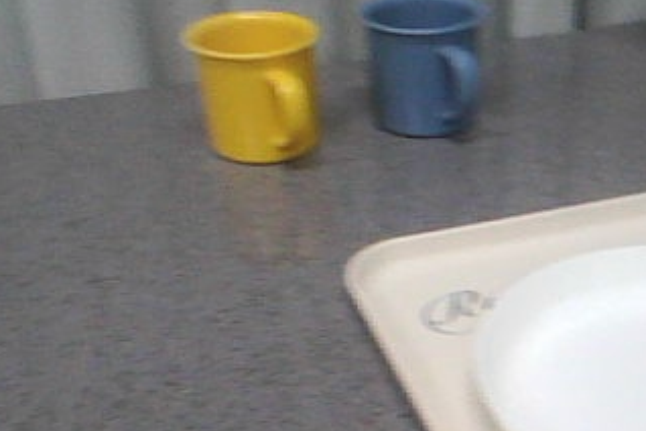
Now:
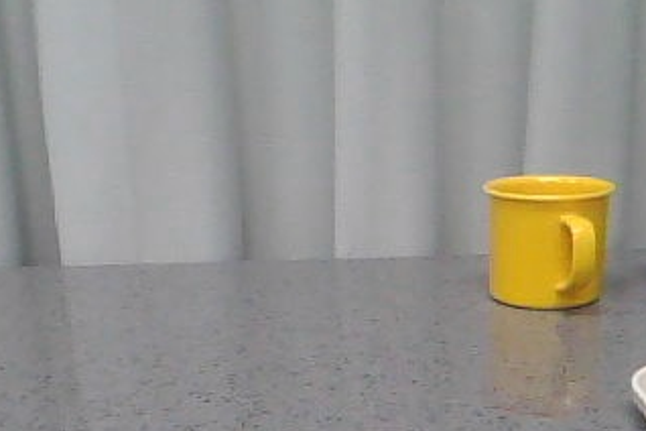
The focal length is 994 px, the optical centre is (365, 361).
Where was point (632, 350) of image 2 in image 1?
[350, 215]
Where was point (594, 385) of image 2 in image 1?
[317, 268]
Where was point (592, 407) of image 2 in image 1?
[315, 298]
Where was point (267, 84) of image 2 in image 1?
out of view
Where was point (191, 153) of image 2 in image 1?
out of view
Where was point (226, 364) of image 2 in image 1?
out of view
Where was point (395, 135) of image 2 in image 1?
out of view
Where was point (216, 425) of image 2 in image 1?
out of view
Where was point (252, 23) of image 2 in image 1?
out of view
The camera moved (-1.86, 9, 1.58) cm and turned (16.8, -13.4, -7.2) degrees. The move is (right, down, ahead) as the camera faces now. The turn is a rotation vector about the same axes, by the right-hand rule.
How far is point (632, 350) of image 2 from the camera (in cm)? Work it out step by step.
Match in image 1: (350, 215)
Lens distortion: small
Corrected for the turn = (350, 215) rotated by (-16.8, 13.4, 7.2) degrees = (587, 524)
Parallax in y = 524 - 350 = 174 px
Pixels from centre = 524 - 361 = 163 px
Depth = (focal length · move down - pixels from centre · move ahead) / parallax = (994 · 9 - 163 · 1.58) / 174 = (8946 - 257.54) / 174 = 8688.46 / 174 = 49.9 cm
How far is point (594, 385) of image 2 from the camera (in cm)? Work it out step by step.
Match in image 1: (317, 268)
Lens distortion: small
Corrected for the turn = (317, 268) rotated by (-16.8, 13.4, 7.2) degrees = (547, 574)
Parallax in y = 574 - 385 = 189 px
Pixels from centre = 574 - 361 = 213 px
Depth = (focal length · move down - pixels from centre · move ahead) / parallax = (994 · 9 - 213 · 1.58) / 189 = (8946 - 336.54) / 189 = 8609.46 / 189 = 45.6 cm
